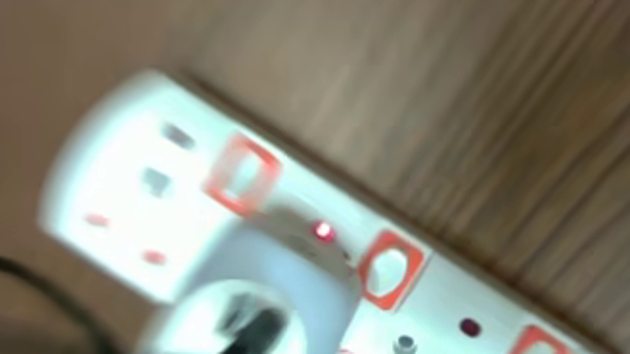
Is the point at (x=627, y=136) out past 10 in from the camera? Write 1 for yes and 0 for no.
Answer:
0
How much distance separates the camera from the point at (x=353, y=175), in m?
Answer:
0.212
